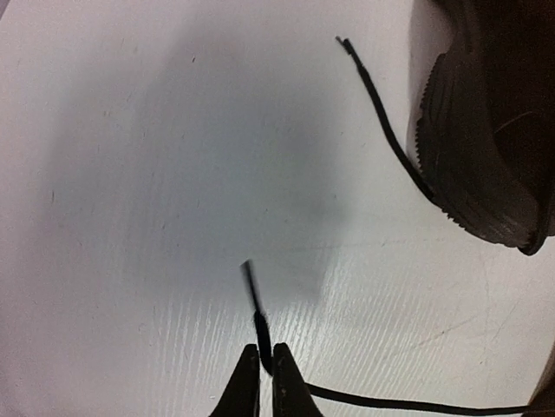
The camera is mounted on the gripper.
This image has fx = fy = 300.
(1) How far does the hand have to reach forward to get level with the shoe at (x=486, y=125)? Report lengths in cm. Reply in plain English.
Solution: Still 3.1 centimetres.
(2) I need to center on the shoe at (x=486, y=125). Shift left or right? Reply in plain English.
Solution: Right, I think.
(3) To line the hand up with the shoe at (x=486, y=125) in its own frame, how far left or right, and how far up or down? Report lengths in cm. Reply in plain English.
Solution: It's 8.2 centimetres to the right and 7.5 centimetres up in the gripper's frame.
